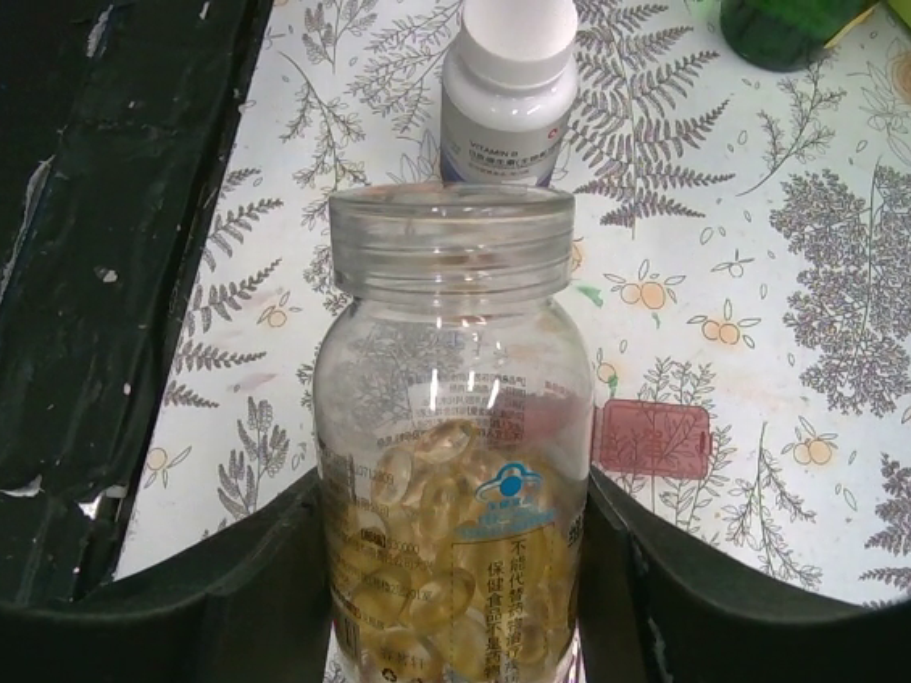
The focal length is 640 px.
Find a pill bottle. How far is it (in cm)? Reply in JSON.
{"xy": [453, 374], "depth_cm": 9.4}
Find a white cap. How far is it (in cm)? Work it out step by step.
Location: (515, 44)
Opposite edges: (457, 43), (573, 43)
Apparent size = 573 - 457 = 116 px
Actual size ≈ 3.8 cm
Distance = focal length × actual size / apparent size = 640 × 3.8 / 116 = 21.0 cm
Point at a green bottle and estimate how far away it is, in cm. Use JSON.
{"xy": [779, 36], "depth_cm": 29.9}
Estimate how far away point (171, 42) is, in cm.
30.5
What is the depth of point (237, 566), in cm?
8.5
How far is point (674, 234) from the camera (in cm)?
28.6
